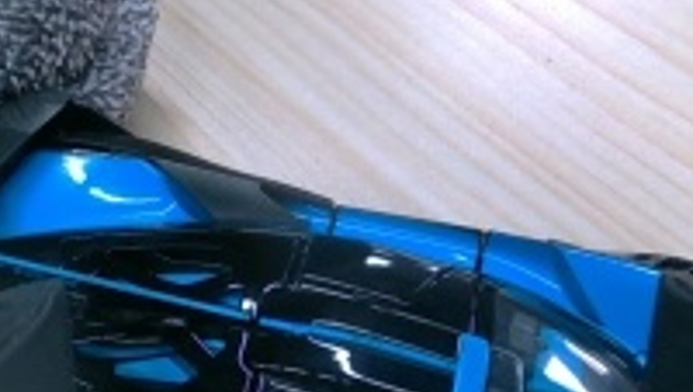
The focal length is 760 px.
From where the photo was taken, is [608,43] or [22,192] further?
[608,43]

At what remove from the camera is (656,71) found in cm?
18.5

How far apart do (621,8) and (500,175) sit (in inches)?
2.63

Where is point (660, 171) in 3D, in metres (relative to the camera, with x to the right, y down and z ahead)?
(0.066, -0.005, 0.165)

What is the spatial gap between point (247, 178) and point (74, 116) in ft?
0.10

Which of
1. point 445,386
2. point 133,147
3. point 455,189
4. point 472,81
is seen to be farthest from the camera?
point 472,81

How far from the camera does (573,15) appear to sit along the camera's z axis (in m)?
0.20

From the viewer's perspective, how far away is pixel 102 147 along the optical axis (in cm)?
12.3

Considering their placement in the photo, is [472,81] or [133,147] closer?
[133,147]

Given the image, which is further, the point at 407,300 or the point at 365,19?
the point at 365,19

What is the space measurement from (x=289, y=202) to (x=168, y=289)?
0.078 feet

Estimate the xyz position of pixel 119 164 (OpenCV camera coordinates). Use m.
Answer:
(-0.037, -0.005, 0.121)

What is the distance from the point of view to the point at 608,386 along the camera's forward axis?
0.09 metres

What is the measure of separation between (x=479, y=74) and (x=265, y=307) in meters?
0.10

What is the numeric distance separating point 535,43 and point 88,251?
4.83 inches

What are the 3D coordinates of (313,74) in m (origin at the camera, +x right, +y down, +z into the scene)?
(-0.008, -0.028, 0.180)

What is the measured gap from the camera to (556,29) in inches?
7.60

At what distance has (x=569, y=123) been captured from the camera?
173 mm

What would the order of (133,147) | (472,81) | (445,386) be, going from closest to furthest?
(445,386) < (133,147) < (472,81)

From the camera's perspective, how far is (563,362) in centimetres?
9.9

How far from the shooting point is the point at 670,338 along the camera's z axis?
8.4 centimetres

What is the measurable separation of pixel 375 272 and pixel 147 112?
83 millimetres

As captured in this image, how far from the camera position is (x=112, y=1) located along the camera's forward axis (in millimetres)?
140
